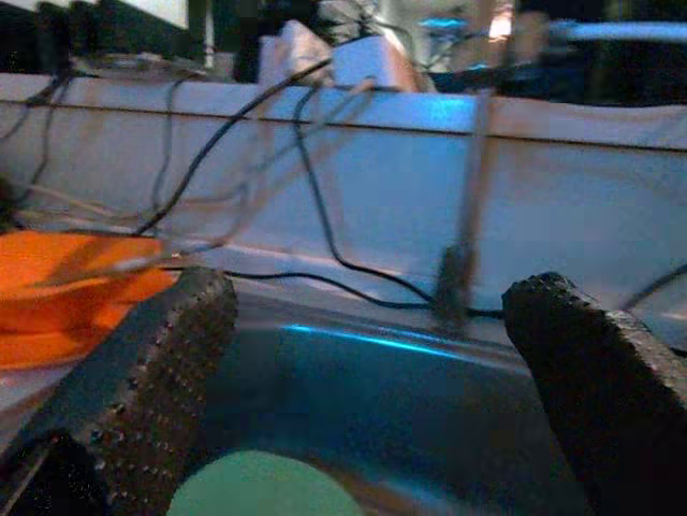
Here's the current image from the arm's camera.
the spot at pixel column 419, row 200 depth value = 45.8 cm
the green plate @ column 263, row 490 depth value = 33.9 cm
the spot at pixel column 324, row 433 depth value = 44.8 cm
